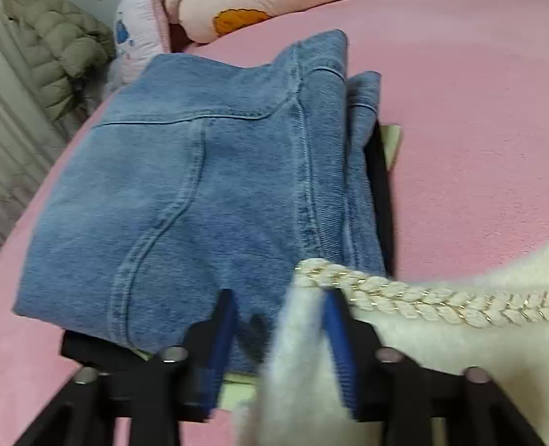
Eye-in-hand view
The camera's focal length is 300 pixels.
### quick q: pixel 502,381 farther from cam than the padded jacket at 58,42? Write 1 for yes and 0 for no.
0

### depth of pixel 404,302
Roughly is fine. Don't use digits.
Four inches

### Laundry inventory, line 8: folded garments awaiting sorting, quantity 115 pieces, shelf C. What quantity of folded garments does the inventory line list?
115 pieces

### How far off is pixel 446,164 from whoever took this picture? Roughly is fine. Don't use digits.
Eight inches

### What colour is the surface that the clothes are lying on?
Pink

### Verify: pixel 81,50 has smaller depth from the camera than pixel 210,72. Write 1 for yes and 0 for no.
0

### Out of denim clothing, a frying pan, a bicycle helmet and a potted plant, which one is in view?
Denim

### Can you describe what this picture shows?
Two dark gripper fingers with blue inner sides are at a cream fuzzy garment with a braided trim, next to folded blue denim on a pink surface.

